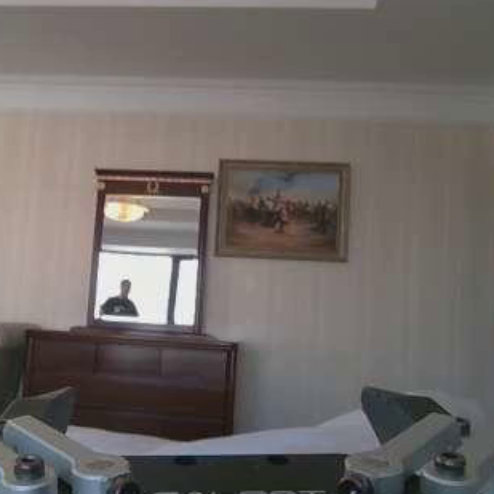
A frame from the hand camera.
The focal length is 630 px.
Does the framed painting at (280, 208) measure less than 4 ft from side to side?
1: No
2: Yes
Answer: 2
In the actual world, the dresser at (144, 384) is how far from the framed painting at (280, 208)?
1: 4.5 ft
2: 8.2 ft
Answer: 1
